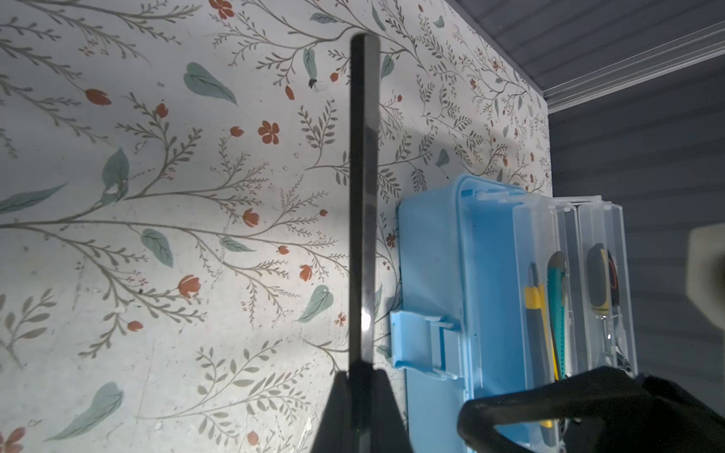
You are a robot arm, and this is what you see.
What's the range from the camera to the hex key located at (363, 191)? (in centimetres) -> ~7.8 centimetres.
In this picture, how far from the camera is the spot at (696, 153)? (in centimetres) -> ~49.5 centimetres.
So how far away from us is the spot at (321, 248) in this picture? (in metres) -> ~0.229 metres.
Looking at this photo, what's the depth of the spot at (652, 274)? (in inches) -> ~20.6 inches.
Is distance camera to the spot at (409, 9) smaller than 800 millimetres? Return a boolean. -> True
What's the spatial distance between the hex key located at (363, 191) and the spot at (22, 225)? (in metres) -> ~0.163 metres.
